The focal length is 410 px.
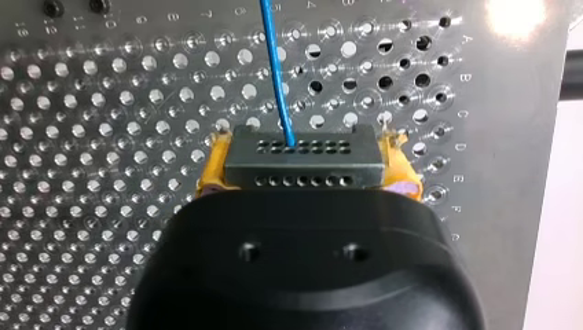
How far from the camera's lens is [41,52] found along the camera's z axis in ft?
0.858

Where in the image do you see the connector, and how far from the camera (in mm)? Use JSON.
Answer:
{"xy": [307, 164], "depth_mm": 110}

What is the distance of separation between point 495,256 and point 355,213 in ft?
0.736

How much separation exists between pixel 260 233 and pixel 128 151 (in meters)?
0.228

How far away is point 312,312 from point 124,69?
0.773ft

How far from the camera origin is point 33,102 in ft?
0.900

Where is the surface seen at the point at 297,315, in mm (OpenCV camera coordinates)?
(1, 22, 63)

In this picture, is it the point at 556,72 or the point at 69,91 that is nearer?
the point at 556,72

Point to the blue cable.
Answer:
(278,76)

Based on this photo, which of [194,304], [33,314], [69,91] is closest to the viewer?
[194,304]

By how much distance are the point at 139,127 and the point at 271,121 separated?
8.8cm

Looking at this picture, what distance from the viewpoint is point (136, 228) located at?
0.300 meters

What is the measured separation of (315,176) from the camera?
0.110 m

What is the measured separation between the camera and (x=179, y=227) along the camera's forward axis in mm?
80

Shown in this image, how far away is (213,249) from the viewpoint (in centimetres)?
7.2

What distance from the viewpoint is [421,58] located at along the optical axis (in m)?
0.227

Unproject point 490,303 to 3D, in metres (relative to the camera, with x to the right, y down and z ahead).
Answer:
(0.134, 0.090, 0.278)

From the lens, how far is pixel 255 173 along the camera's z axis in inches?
4.36

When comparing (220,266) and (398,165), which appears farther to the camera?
(398,165)
